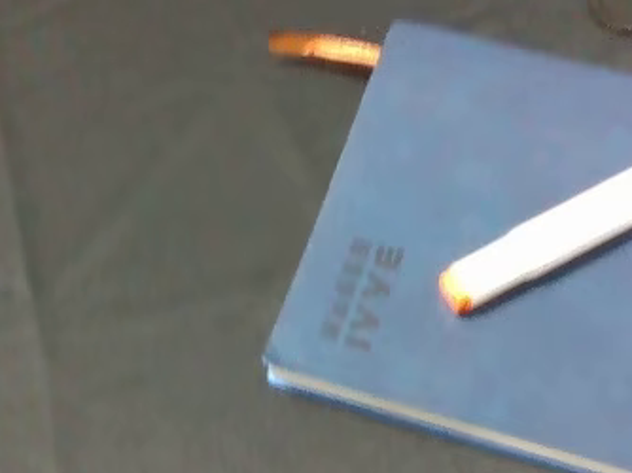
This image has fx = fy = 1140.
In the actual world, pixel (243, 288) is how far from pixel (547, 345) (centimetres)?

~10.8 centimetres

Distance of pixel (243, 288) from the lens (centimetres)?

~40.5 centimetres

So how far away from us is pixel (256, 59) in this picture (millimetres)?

~455 millimetres

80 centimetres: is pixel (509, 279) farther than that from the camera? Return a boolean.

false

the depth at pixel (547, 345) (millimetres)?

~369 millimetres

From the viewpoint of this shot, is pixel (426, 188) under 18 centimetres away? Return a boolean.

false

